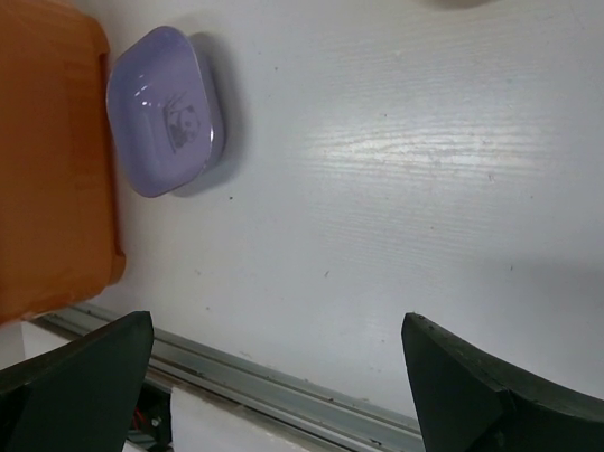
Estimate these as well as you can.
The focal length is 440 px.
Prompt: If the left and right halves of the photo were swapped, would the lavender plate at pixel <164, 111> end up in the right half?
Response: yes

Prompt: To push the orange bin at pixel <19, 220> off the farther of the photo's left and right edges, which side of it do I poke, left or right?
Response: left

